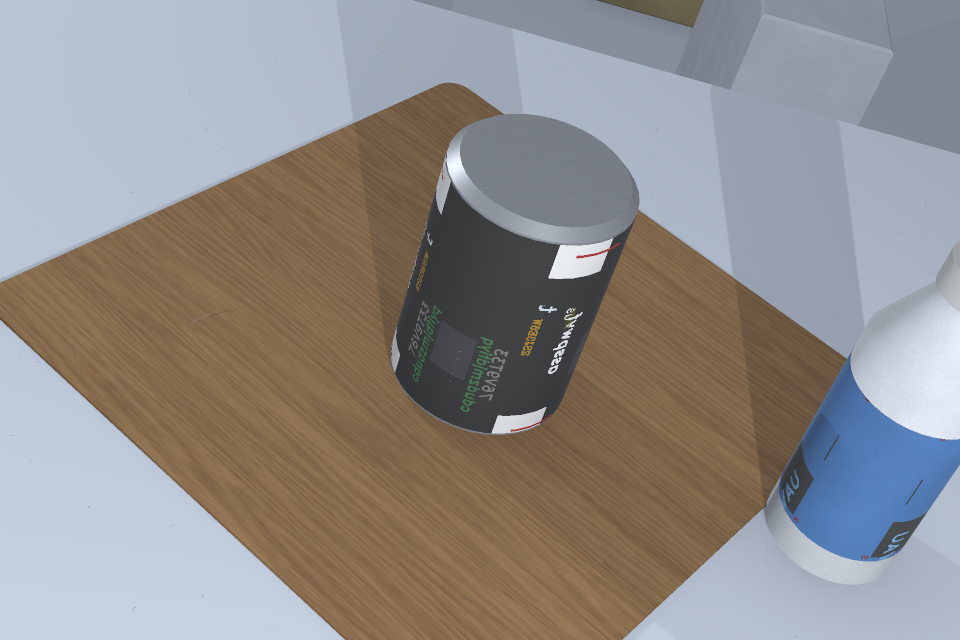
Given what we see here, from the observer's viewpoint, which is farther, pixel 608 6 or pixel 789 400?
pixel 608 6

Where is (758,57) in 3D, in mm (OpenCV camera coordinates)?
(363, -342, 1988)

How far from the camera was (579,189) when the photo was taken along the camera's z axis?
0.56 metres

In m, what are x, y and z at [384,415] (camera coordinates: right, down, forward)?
(-0.038, 0.038, 0.604)

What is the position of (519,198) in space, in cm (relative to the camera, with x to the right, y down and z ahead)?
(1.4, -4.3, 54.4)

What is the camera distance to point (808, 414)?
2.185 feet

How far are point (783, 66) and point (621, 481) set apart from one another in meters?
1.48

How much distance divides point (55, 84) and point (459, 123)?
19.5 centimetres

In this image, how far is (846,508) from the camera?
1.879 ft

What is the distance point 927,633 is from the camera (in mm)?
592

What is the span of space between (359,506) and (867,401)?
18.9 cm

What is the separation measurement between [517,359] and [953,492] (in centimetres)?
21.3

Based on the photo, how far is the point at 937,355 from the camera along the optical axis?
20.79 inches

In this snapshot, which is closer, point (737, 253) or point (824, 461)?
point (824, 461)

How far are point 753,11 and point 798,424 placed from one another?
1441 mm

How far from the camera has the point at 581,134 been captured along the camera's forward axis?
58.3 cm

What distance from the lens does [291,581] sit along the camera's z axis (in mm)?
535

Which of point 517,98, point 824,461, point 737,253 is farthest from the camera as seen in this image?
point 517,98

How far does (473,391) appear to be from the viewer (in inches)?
23.17

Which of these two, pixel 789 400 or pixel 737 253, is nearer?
pixel 789 400

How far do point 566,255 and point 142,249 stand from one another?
19.8 centimetres

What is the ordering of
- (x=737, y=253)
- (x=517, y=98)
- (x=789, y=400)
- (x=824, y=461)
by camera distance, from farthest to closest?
(x=517, y=98), (x=737, y=253), (x=789, y=400), (x=824, y=461)

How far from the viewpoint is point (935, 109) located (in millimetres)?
2810
